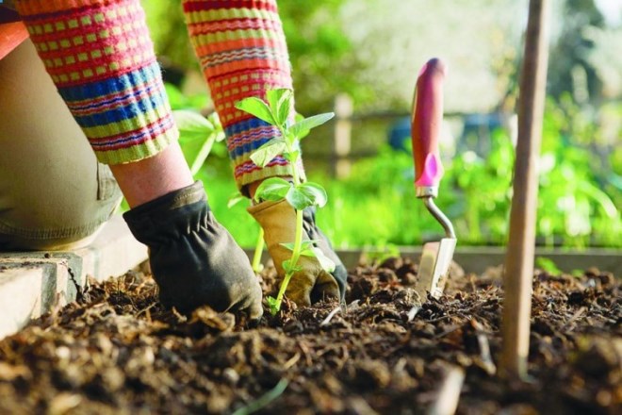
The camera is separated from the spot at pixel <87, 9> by 36 inches.
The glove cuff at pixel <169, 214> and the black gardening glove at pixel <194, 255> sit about 2 inches from each other.
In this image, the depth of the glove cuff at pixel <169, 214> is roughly 37 inches.
